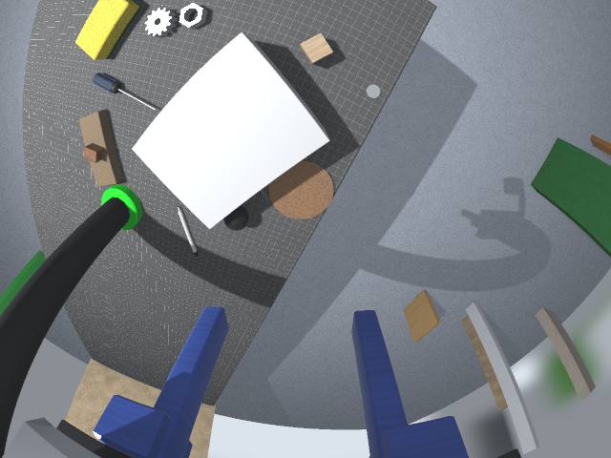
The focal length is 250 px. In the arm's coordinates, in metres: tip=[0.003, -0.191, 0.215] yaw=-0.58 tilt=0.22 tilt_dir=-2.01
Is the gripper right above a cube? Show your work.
Cube: at (316, 48)
Spot straight below the gripper: (298, 157)
Error right in the picture ≈ 0.023 m
Error up in the picture ≈ 0.132 m
Picture right, in the arm's axes = (cos(yaw), sin(yaw)) = (cos(-0.58), sin(-0.58)) = (0.836, -0.548)
Picture up, in the arm's axes = (-sin(yaw), cos(yaw)) = (0.548, 0.836)
Move = error right × picture right + error up × picture up = 0.023 × (0.836, -0.548) + 0.132 × (0.548, 0.836) = (0.092, 0.098) m
Target = tip + move = (0.003, -0.191) + (0.092, 0.098) = (0.095, -0.093) m
Distance to move = √(0.092² + 0.098²) = 0.134 m
Lined up (within 0.02 m)? 0.134 ≥ 0.02, so no
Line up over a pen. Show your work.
Pen: at (187, 231)
Spot straight below the gripper: (298, 157)
Error right in the picture ≈ -0.204 m
Error up in the picture ≈ -0.145 m
Picture right, in the arm's axes = (cos(yaw), sin(yaw)) = (cos(-0.58), sin(-0.58)) = (0.836, -0.548)
Picture up, in the arm's axes = (-sin(yaw), cos(yaw)) = (0.548, 0.836)
Move = error right × picture right + error up × picture up = -0.204 × (0.836, -0.548) + (-0.145) × (0.548, 0.836) = (-0.250, -0.009) m
Target = tip + move = (0.003, -0.191) + (-0.250, -0.009) = (-0.247, -0.200) m
Distance to move = √((-0.250)² + (-0.009)²) = 0.250 m
Lined up already (within 0.02 m)? 0.250 ≥ 0.02, so no
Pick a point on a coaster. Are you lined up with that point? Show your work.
Coaster: at (302, 191)
Spot straight below the gripper: (298, 157)
Error right in the picture ≈ 0.004 m
Error up in the picture ≈ -0.075 m
Picture right, in the arm's axes = (cos(yaw), sin(yaw)) = (cos(-0.58), sin(-0.58)) = (0.836, -0.548)
Picture up, in the arm's axes = (-sin(yaw), cos(yaw)) = (0.548, 0.836)
Move = error right × picture right + error up × picture up = 0.004 × (0.836, -0.548) + (-0.075) × (0.548, 0.836) = (-0.038, -0.065) m
Target = tip + move = (0.003, -0.191) + (-0.038, -0.065) = (-0.035, -0.256) m
Distance to move = √((-0.038)² + (-0.065)²) = 0.075 m
Lined up (within 0.02 m)? 0.075 ≥ 0.02, so no
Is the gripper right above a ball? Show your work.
Ball: at (238, 218)
Spot straight below the gripper: (298, 157)
Error right in the picture ≈ -0.093 m
Error up in the picture ≈ -0.101 m
Picture right, in the arm's axes = (cos(yaw), sin(yaw)) = (cos(-0.58), sin(-0.58)) = (0.836, -0.548)
Picture up, in the arm's axes = (-sin(yaw), cos(yaw)) = (0.548, 0.836)
Move = error right × picture right + error up × picture up = -0.093 × (0.836, -0.548) + (-0.101) × (0.548, 0.836) = (-0.133, -0.033) m
Target = tip + move = (0.003, -0.191) + (-0.133, -0.033) = (-0.130, -0.224) m
Distance to move = √((-0.133)² + (-0.033)²) = 0.137 m
Lined up (within 0.02 m)? 0.137 ≥ 0.02, so no
